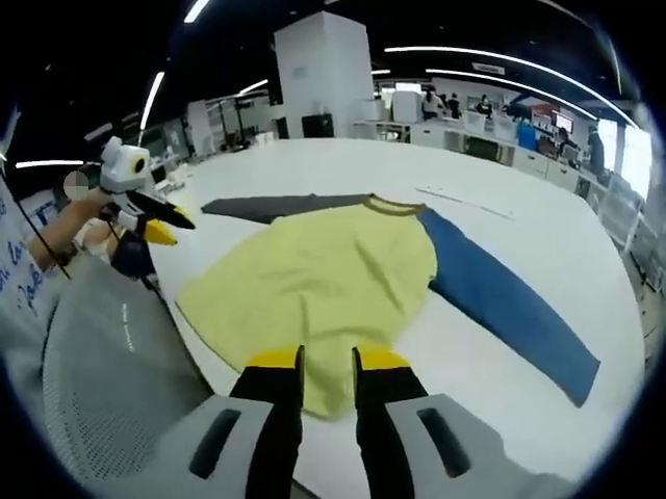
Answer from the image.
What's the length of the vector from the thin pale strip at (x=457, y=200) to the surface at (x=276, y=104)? Approximately 139.5 inches
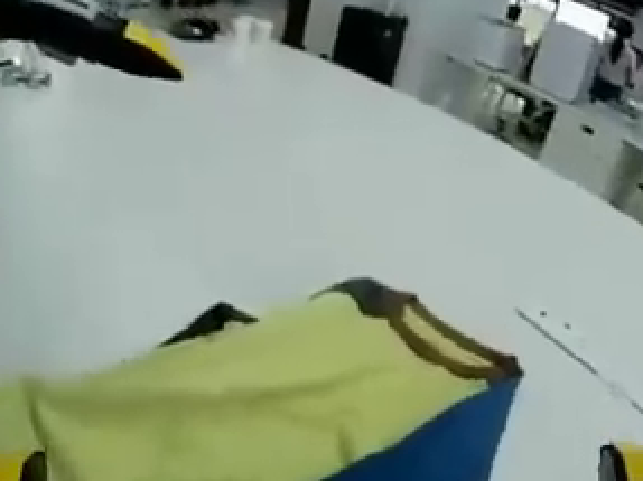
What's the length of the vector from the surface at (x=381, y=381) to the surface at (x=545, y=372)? Approximately 7.4 inches
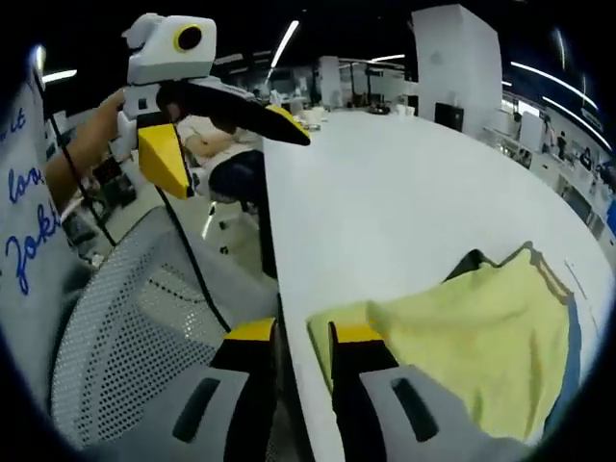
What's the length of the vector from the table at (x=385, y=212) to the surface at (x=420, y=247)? Approximately 3.7 inches
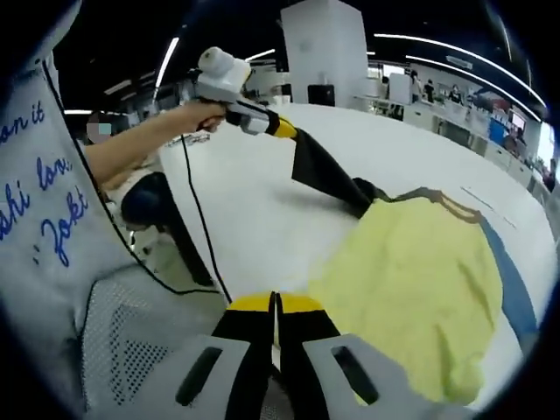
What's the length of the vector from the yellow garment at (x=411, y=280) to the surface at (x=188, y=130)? Approximately 15.0 inches
